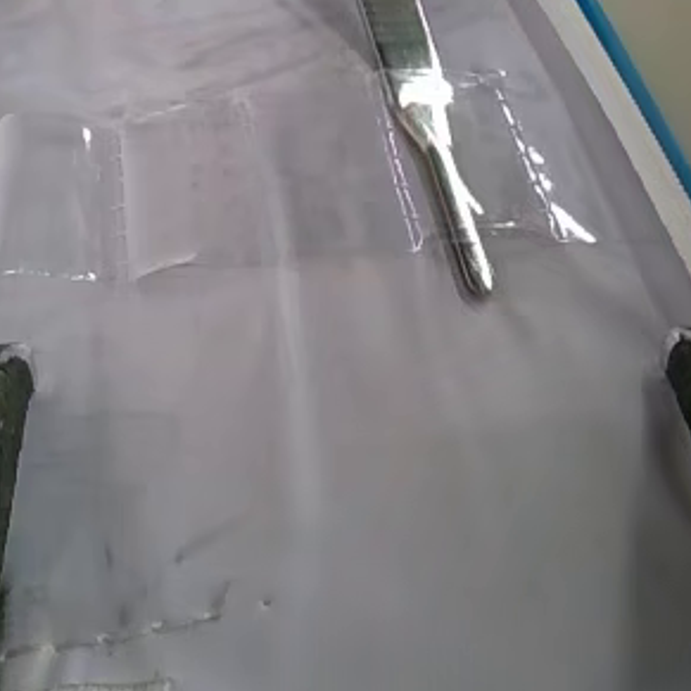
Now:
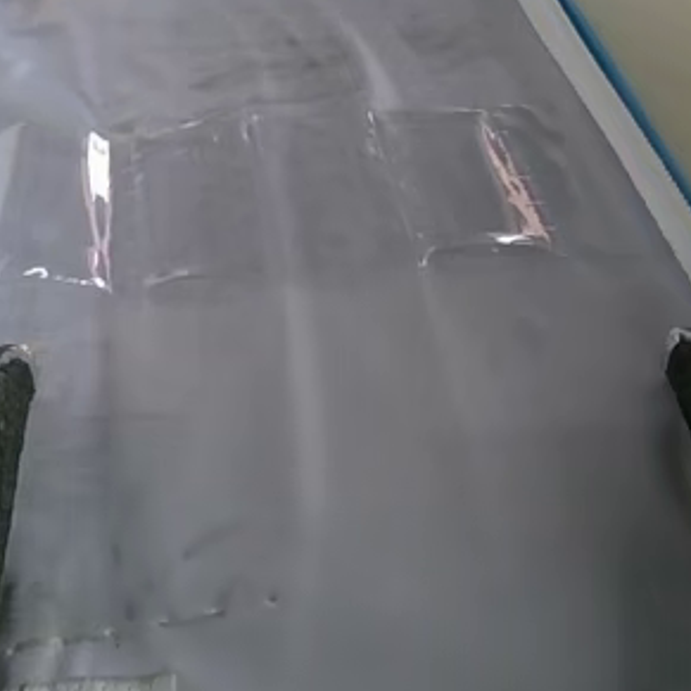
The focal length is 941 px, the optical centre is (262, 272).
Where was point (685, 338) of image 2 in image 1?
on the gripper
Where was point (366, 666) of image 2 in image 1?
[352, 673]
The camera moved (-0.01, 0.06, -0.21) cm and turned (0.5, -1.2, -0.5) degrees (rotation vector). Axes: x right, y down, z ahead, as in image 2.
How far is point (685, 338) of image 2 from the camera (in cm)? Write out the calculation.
In image 1: it moves with the camera, so can't triangulate
Depth by eye ≈ 9.8 cm
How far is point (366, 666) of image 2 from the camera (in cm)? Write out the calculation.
In image 1: (352, 673)
Lens distortion: small
Corrected for the turn = (352, 673) rotated by (-0.5, 1.2, 0.5) degrees = (369, 684)
Disparity in y = 684 - 666 = 18 px
Pixels from centre = 684 - 272 = 412 px
Depth = (focal length × move down - pixels from centre × move ahead) / disparity = (941 × 0.06 - 412 × (-0.21)) / 18 = (56.46 - (-86.52)) / 18 = 142.98 / 18 = 7.9 cm
